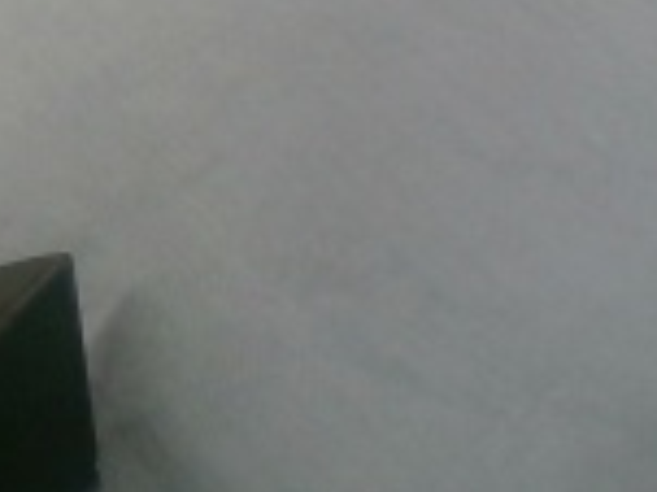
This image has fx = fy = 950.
The distance between the camera and the spot at (2, 311) comes out to 3.1 inches.
The distance between the camera and the spot at (306, 237) comes out to 4.4 inches.
The distance between the camera and the spot at (271, 320) comes out to 4.2 inches.
The distance between the camera and the spot at (445, 441) comes out to 3.9 inches.
